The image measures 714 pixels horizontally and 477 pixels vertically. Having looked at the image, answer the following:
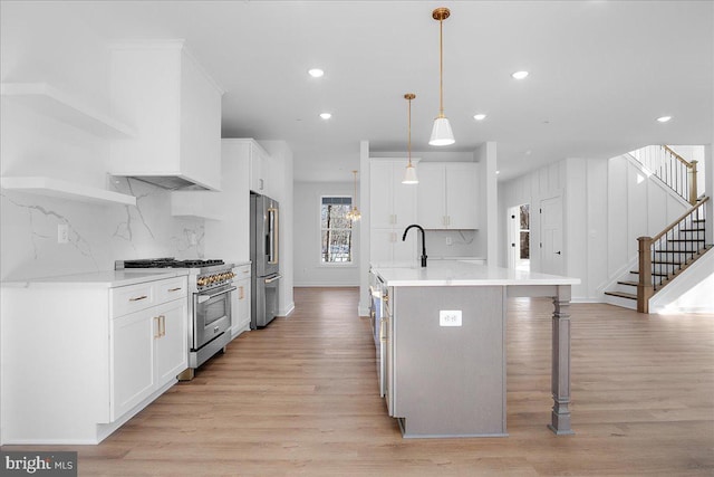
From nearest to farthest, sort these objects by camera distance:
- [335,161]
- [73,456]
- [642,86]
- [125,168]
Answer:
[73,456] → [125,168] → [642,86] → [335,161]

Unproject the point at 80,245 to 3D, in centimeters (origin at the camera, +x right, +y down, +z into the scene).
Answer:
(-195, 5, 282)

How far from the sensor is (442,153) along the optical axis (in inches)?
271

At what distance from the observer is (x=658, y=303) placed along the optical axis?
20.9 ft

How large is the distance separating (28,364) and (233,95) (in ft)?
10.1

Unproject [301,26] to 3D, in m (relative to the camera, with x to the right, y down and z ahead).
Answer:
(-0.40, -1.55, 2.92)

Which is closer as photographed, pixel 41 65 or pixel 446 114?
pixel 41 65

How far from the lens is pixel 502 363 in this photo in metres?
2.25

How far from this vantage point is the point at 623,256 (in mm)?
7574

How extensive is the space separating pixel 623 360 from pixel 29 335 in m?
4.59

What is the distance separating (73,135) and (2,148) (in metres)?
0.59

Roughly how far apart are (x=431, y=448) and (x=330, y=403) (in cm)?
85

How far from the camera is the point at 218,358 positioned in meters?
3.86

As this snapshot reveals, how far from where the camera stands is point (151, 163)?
126 inches

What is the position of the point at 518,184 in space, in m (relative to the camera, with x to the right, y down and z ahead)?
(3.97, -1.32, 9.82)

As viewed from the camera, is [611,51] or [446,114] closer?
[611,51]

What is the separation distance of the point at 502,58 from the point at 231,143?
3.22 m

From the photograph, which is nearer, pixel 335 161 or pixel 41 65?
pixel 41 65

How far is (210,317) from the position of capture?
140 inches

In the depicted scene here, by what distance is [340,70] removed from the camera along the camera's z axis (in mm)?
3680

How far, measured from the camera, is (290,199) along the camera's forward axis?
6520mm

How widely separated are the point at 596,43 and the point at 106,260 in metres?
4.24

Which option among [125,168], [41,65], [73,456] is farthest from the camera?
[125,168]
